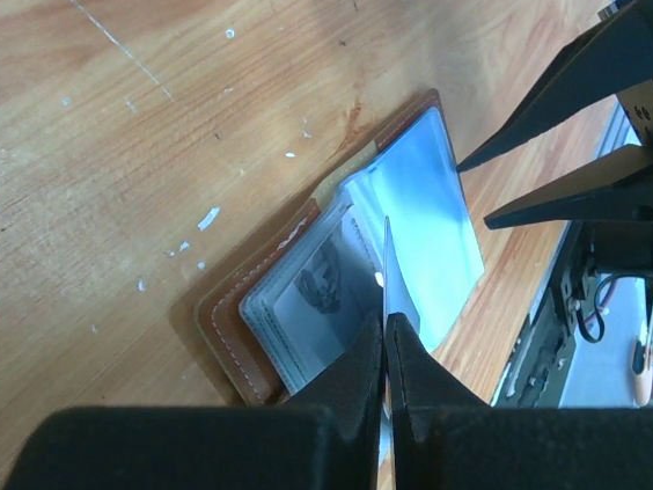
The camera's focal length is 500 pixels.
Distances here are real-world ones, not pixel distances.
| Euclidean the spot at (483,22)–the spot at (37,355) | 271 mm |
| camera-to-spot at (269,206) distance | 164 mm |
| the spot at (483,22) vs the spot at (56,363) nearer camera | the spot at (56,363) |
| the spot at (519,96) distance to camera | 326 mm |
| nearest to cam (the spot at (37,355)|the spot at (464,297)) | the spot at (37,355) |
